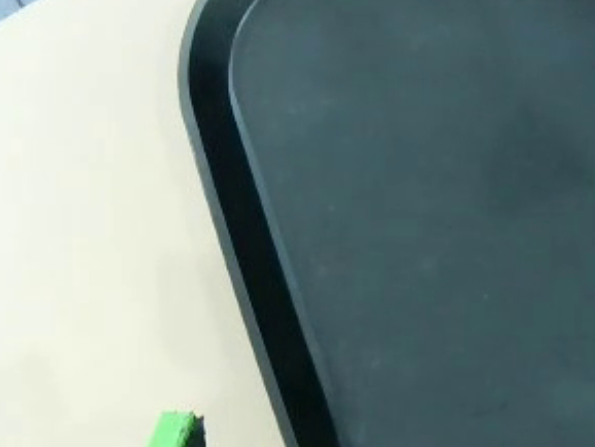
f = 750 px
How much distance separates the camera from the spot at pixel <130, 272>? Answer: 26.0 centimeters
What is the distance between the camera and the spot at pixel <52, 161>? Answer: 27.6 centimeters
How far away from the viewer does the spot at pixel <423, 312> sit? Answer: 22.7 centimeters
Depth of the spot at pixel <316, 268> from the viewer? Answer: 23.9 centimeters
